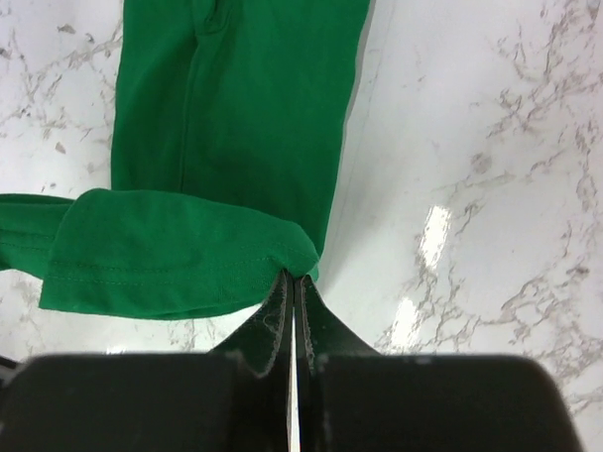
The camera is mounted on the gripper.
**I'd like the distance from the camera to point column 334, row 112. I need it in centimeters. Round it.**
26

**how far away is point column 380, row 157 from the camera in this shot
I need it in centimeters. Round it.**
27

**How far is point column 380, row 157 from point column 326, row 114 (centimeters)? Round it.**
5

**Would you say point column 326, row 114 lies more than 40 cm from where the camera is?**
No.

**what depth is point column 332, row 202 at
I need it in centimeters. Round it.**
28

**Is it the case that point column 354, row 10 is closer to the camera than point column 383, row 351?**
Yes.

